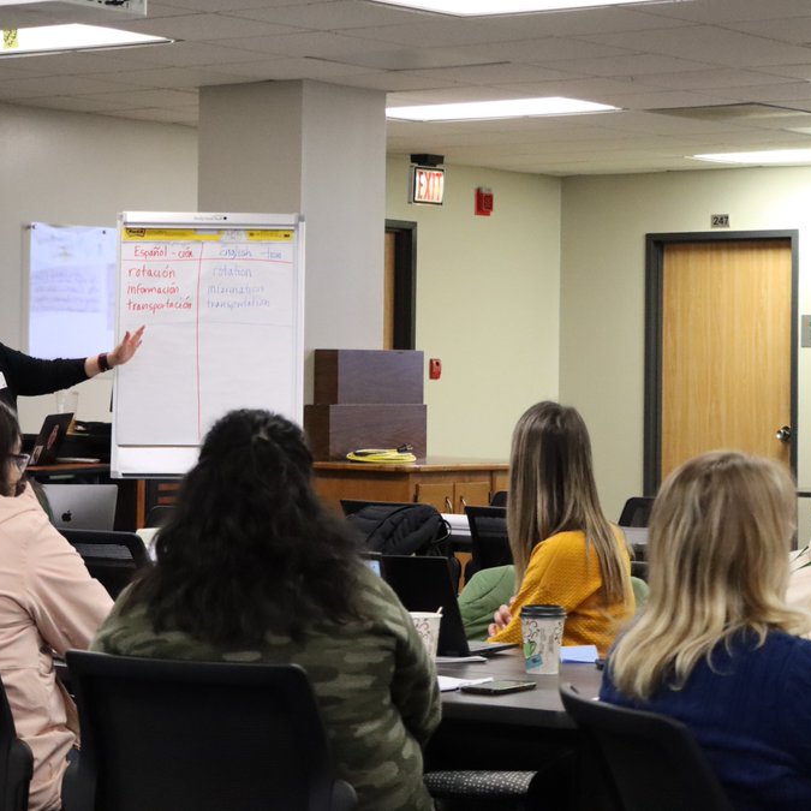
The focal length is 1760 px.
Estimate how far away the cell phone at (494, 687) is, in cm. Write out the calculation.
Edge pixels: (460, 689), (536, 687)
Physical span parallel to the image plane ~ 13.5 cm
Span in the image = sqrt((536 - 460)**2 + (689 - 687)**2) = 76 px
Depth = focal length * physical span / span in the image = 1760 * 13.5 / 76 = 312.6 cm
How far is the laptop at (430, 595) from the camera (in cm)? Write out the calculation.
Edge pixels: (402, 555), (474, 654)
Physical span parallel to the image plane ~ 25.8 cm
Span in the image = sqrt((474 - 402)**2 + (654 - 555)**2) = 122 px
Depth = focal length * physical span / span in the image = 1760 * 25.8 / 122 = 372.2 cm
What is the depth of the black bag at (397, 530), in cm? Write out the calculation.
Edge pixels: (351, 526), (448, 526)
Physical span parallel to the image plane ~ 31.1 cm
Span in the image = 448 - 351 = 97 px
Depth = focal length * physical span / span in the image = 1760 * 31.1 / 97 = 564.3 cm
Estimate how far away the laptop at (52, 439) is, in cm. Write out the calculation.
Edge pixels: (63, 412), (39, 465)
Physical span parallel to the image plane ~ 28.1 cm
Span in the image = sqrt((63 - 39)**2 + (465 - 412)**2) = 58 px
Depth = focal length * physical span / span in the image = 1760 * 28.1 / 58 = 852.7 cm
